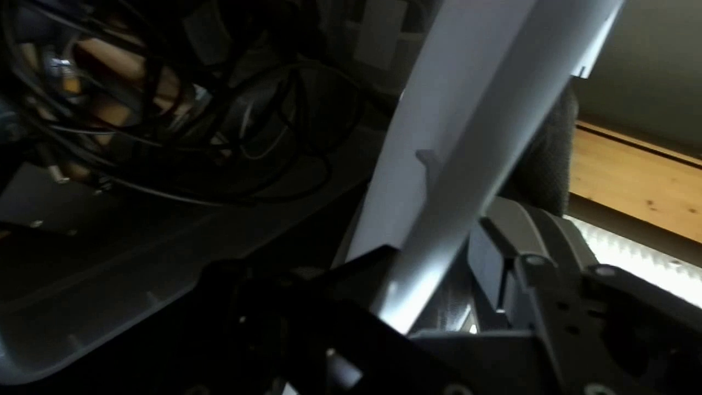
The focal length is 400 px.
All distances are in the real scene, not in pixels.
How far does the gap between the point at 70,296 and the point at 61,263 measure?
0.03 meters

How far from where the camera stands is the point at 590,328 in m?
0.09

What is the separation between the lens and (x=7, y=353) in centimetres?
25.3

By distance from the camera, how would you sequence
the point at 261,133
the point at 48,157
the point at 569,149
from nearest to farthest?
the point at 48,157 → the point at 261,133 → the point at 569,149

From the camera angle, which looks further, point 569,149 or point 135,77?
point 569,149

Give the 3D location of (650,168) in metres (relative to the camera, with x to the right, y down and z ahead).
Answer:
(1.230, -0.129, 1.678)

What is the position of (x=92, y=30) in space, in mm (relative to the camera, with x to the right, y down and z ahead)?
(-189, -122, 291)

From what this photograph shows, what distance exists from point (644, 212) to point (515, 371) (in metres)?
2.06

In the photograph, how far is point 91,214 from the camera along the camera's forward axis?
0.36 m

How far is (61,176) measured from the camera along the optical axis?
317 mm

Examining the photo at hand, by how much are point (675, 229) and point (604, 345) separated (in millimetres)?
2094

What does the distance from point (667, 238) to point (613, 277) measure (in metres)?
2.08

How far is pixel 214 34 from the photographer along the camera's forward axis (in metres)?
0.34

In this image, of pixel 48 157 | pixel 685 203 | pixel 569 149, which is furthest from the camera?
pixel 685 203

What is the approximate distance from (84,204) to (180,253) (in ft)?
0.32

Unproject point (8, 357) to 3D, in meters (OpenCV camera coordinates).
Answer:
(-0.218, 0.100, 0.254)

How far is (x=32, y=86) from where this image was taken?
28.2 cm

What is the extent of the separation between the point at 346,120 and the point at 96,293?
42.1 centimetres

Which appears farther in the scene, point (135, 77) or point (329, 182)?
point (329, 182)

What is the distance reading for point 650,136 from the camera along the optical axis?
173.6cm

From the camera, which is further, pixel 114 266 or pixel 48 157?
pixel 114 266

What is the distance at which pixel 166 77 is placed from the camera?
0.36 m

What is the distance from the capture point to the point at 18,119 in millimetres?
284
